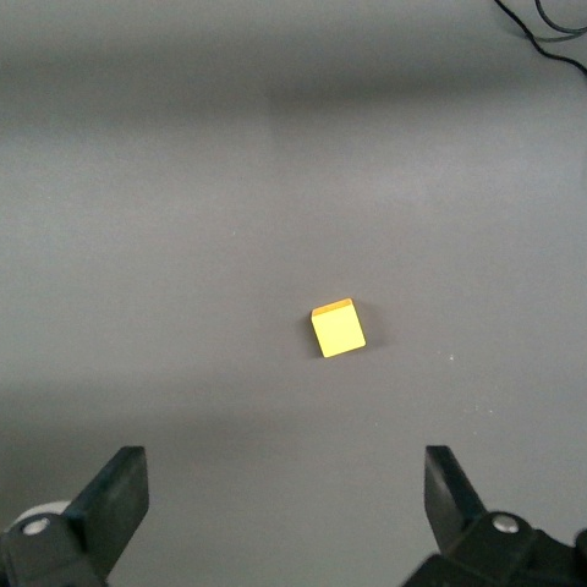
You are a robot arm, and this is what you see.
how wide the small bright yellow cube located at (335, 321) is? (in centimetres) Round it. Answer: roughly 5 centimetres
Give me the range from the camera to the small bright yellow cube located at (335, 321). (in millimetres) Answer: roughly 540 millimetres
